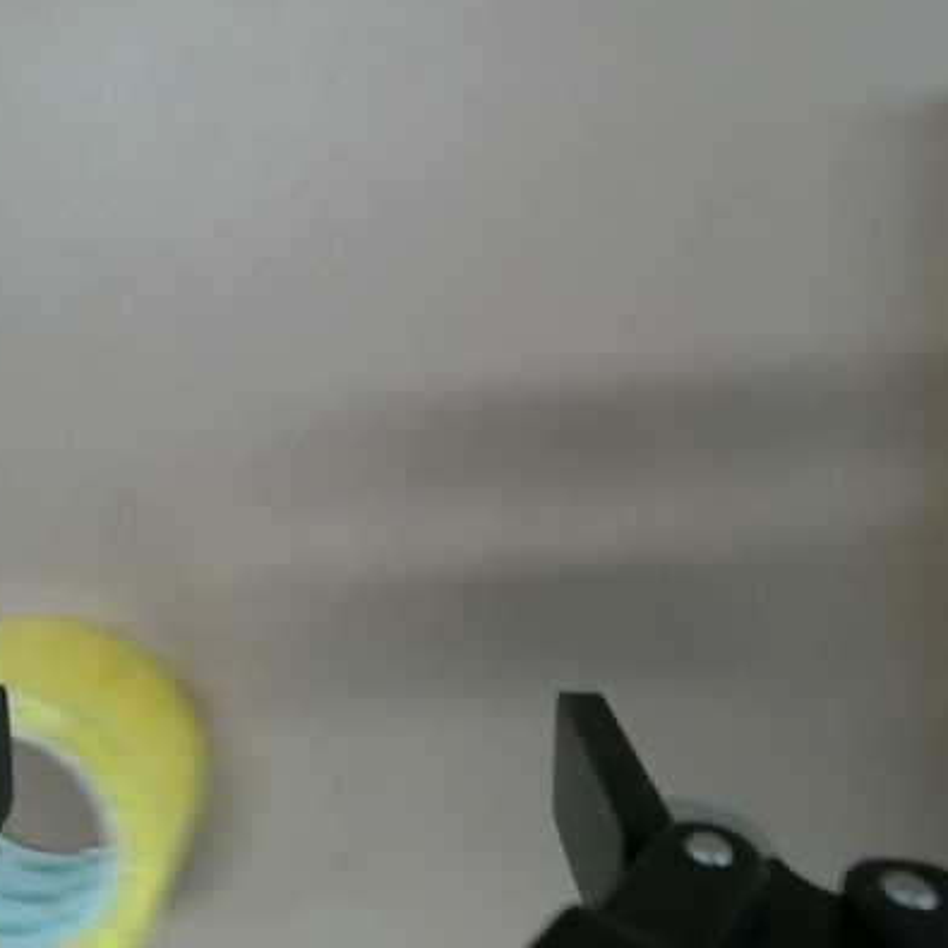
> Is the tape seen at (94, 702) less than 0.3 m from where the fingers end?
yes
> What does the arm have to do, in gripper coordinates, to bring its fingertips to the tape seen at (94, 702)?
left 0.067 m, then down 0.053 m, then forward 0.113 m
